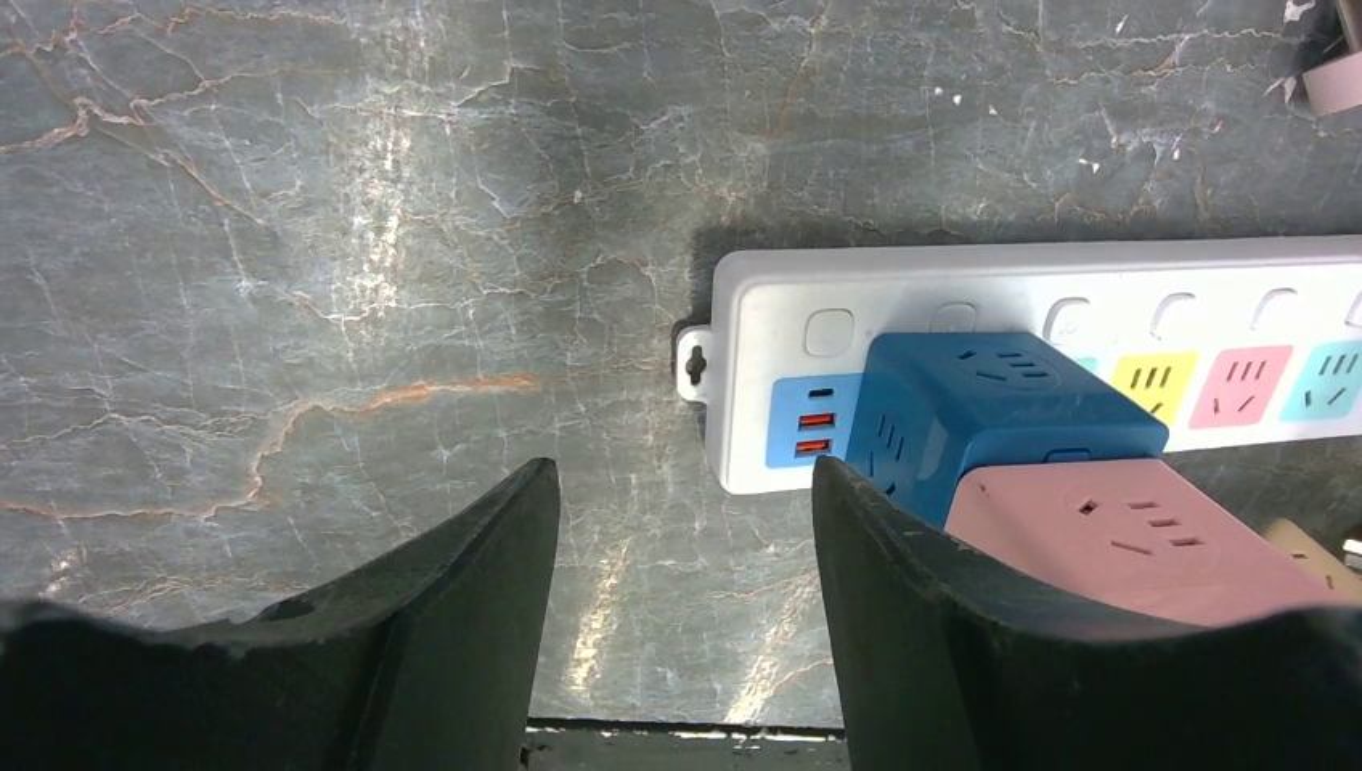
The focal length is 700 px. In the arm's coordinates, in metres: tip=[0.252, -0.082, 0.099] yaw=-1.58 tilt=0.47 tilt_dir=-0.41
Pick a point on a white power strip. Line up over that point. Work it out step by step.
White power strip: pixel (1155, 304)
Going straight down, the gripper lands at: (631, 324)
Offset right in the image ~ 0.173 m
Offset up in the image ~ 0.005 m
Image right, in the arm's axes = (cos(yaw), sin(yaw)) = (cos(-1.58), sin(-1.58)) = (-0.009, -1.000)
Image up, in the arm's axes = (-sin(yaw), cos(yaw)) = (1.000, -0.009)
Move = offset right * image right + offset up * image up = 0.173 * (-0.009, -1.000) + 0.005 * (1.000, -0.009) = (0.003, -0.173) m
Goal = tip + move = (0.252, -0.082) + (0.003, -0.173) = (0.255, -0.255) m
Length of the move = sqrt(0.003**2 + (-0.173)**2) = 0.173 m
Lined up before moving (within 0.02 m)? 0.173 >= 0.02, so no
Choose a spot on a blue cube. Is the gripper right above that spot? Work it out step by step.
Blue cube: pixel (977, 400)
Going straight down, the gripper lands at: (631, 324)
Offset right in the image ~ 0.079 m
Offset up in the image ~ 0.002 m
Image right, in the arm's axes = (cos(yaw), sin(yaw)) = (cos(-1.58), sin(-1.58)) = (-0.009, -1.000)
Image up, in the arm's axes = (-sin(yaw), cos(yaw)) = (1.000, -0.009)
Move = offset right * image right + offset up * image up = 0.079 * (-0.009, -1.000) + 0.002 * (1.000, -0.009) = (0.001, -0.079) m
Goal = tip + move = (0.252, -0.082) + (0.001, -0.079) = (0.253, -0.161) m
Length of the move = sqrt(0.001**2 + (-0.079)**2) = 0.079 m
Lined up (within 0.02 m)? 0.079 >= 0.02, so no
